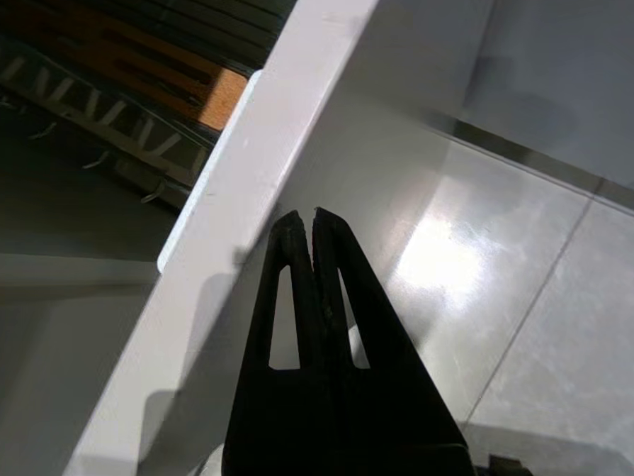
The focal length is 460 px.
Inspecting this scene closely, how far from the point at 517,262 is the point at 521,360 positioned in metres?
0.16

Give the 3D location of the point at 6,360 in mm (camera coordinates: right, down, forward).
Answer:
(-187, 73, 257)

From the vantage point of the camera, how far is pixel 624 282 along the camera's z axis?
30.70 inches

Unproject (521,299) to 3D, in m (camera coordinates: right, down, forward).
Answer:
(0.345, 0.105, 0.815)

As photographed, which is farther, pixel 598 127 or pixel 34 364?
pixel 598 127

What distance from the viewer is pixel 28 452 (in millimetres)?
309

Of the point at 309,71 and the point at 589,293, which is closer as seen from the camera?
the point at 309,71

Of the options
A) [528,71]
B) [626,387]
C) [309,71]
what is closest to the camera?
[309,71]

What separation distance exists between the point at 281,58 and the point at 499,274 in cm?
76.9

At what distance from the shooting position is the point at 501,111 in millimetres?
624

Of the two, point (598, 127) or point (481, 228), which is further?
point (481, 228)

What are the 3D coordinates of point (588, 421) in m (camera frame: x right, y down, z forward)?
(0.434, 0.297, 0.772)

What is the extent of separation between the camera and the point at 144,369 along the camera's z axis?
135 millimetres

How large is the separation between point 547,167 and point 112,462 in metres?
0.85

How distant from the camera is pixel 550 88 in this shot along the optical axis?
52.3 cm

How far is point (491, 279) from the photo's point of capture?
83.1 cm

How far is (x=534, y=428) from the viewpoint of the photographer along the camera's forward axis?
78.6cm

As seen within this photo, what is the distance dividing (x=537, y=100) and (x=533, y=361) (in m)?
0.45

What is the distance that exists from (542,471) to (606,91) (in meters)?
0.60

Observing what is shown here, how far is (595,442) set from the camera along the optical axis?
76.6 cm

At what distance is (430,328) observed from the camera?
2.773ft

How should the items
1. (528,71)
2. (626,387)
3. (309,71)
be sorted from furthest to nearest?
(626,387)
(528,71)
(309,71)
